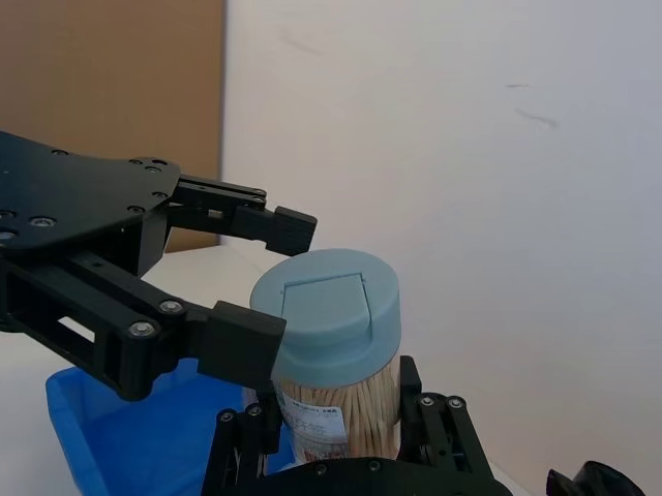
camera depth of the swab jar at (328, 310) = 11.8 centimeters
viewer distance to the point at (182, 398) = 46.6 centimeters
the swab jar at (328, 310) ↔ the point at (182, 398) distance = 41.6 centimeters
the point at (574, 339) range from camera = 35.8 centimeters
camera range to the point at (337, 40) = 52.5 centimeters
